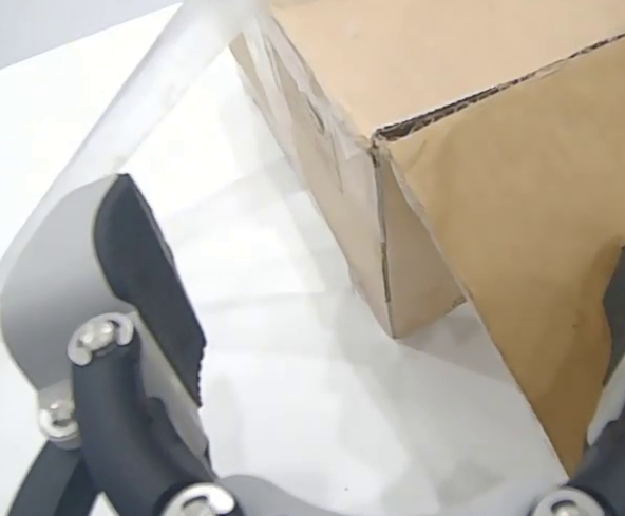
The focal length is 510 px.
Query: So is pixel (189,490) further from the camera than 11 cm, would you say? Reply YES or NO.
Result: NO.
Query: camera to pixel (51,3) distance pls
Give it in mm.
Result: 1586 mm.
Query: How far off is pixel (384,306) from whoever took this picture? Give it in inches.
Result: 9.3 in.
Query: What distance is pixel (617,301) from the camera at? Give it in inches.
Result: 4.3 in.
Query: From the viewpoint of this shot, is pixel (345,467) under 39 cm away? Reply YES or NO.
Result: YES.
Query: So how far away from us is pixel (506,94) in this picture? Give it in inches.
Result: 5.0 in.
